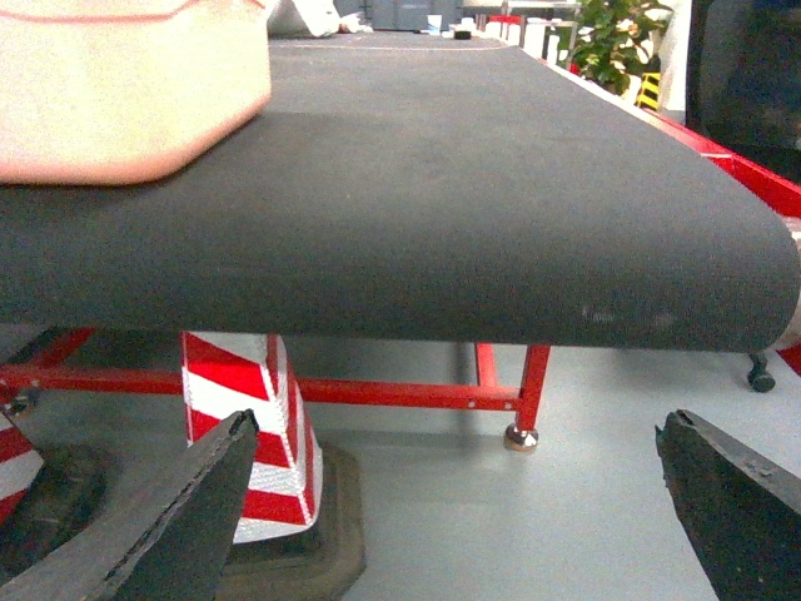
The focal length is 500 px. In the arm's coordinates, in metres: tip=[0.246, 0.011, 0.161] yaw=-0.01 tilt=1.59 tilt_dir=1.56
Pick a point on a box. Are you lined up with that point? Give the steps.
Box: pixel (120, 90)
Where the gripper would land if lowered vertically: (442, 544)
Gap right in the picture ≈ -0.180 m
Gap up in the picture ≈ 0.239 m
Picture right, in the arm's axes = (cos(yaw), sin(yaw)) = (cos(-0.01), sin(-0.01)) = (1.000, -0.010)
Picture up, in the arm's axes = (-sin(yaw), cos(yaw)) = (0.010, 1.000)
Move = gap right · picture right + gap up · picture up = -0.180 · (1.000, -0.010) + 0.239 · (0.010, 1.000) = (-0.178, 0.241) m
Goal = tip + move = (0.246, 0.011) + (-0.178, 0.241) = (0.068, 0.252) m
Distance to move = √((-0.178)² + 0.241²) = 0.300 m
Lined up (within 0.02 m)? 0.300 ≥ 0.02, so no
